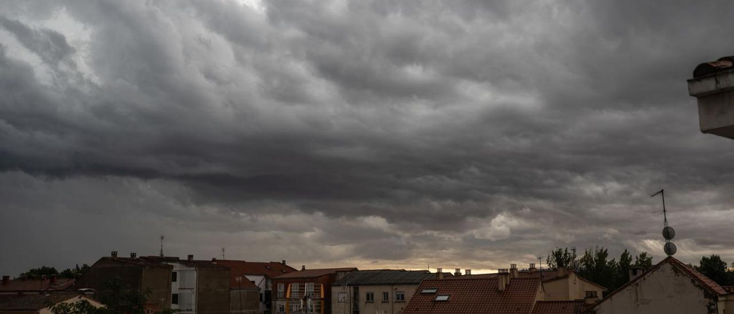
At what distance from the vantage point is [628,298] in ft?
123

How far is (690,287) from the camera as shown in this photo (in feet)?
116

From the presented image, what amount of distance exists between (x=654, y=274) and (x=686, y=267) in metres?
1.76

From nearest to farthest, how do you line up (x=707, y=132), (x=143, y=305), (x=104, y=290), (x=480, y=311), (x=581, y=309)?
(x=707, y=132) → (x=143, y=305) → (x=581, y=309) → (x=480, y=311) → (x=104, y=290)

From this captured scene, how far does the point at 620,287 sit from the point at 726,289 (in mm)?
5644

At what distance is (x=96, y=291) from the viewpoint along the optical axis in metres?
79.4

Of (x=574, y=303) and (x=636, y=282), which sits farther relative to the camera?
(x=574, y=303)

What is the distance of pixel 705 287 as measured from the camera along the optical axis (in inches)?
1366

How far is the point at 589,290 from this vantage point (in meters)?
66.1

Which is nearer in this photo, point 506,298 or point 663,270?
point 663,270

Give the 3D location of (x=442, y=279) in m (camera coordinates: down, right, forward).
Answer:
(11.97, 7.37, 61.06)

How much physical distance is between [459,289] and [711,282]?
949 inches

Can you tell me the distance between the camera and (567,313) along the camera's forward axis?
4634 centimetres

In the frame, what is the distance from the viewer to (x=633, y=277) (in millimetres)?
39719

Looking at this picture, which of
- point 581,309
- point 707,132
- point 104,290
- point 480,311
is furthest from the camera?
point 104,290

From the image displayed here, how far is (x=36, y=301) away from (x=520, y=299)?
47027 millimetres

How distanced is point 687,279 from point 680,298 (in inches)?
44.6

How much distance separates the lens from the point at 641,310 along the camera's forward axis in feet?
121

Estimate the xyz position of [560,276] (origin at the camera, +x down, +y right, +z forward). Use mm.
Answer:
(11907, 19274, 62188)

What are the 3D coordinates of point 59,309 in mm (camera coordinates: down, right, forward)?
(8526, -17196, 34969)

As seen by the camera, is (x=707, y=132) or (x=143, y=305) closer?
(x=707, y=132)

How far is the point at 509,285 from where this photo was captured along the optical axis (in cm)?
5488

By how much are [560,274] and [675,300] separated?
28.1 meters
